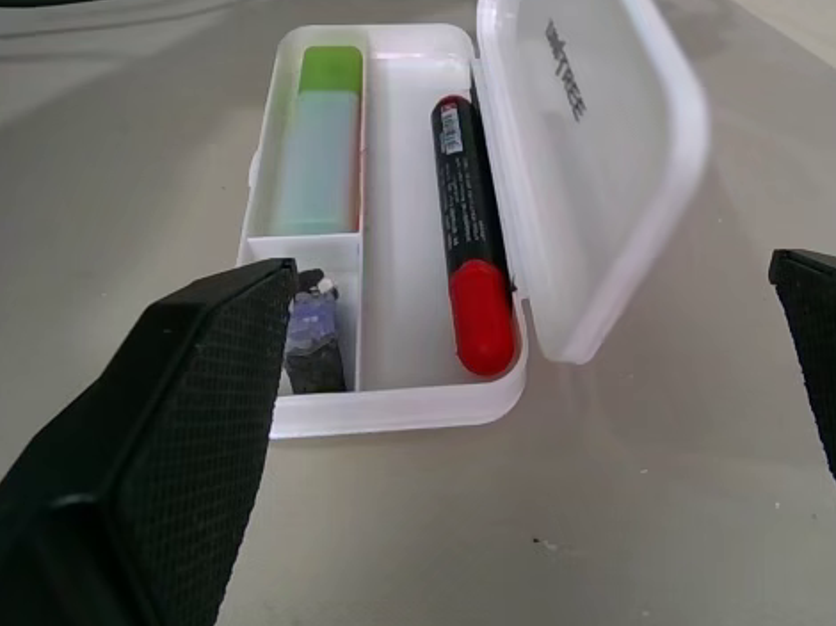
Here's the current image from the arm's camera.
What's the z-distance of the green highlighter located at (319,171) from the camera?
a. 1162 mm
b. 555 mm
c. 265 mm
c.
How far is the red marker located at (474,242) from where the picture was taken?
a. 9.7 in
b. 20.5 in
a.
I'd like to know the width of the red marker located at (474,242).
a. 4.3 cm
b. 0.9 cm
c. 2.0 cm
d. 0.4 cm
c.
